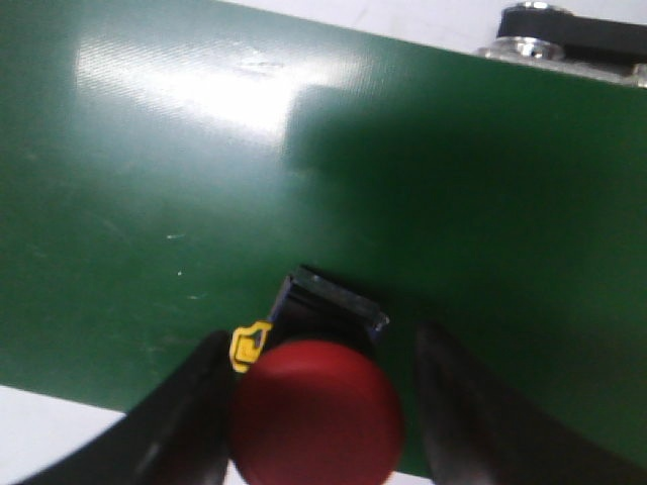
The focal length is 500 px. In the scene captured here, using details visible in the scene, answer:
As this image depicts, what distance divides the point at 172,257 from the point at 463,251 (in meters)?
0.103

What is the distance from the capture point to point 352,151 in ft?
0.554

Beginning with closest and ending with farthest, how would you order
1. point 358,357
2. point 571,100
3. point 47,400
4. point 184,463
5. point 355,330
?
point 184,463, point 358,357, point 355,330, point 571,100, point 47,400

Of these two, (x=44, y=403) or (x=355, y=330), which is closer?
(x=355, y=330)

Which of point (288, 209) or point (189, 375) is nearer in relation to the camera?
point (189, 375)

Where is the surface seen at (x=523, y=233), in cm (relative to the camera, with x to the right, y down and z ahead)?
(6.9, 0.1, 17.1)

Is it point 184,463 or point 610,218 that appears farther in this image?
point 610,218

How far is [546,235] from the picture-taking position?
17.1 centimetres

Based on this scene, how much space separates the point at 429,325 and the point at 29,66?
0.511ft

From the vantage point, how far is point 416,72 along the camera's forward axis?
0.538 ft

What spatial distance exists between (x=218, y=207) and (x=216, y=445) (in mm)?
93

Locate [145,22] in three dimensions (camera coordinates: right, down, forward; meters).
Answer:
(-0.058, -0.069, 0.166)

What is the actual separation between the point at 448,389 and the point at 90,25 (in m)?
0.158

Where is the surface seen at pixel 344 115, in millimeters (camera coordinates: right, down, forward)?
(8, -39, 167)

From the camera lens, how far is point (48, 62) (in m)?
0.169

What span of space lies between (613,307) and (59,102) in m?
0.203

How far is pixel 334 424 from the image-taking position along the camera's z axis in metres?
0.098

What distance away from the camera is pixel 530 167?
0.167 m

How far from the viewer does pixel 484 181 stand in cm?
16.9

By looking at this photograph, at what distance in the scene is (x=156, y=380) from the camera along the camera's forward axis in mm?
186

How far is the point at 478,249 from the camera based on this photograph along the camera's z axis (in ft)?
0.566

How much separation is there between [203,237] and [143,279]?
0.027m

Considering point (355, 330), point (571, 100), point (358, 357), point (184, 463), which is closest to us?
point (184, 463)
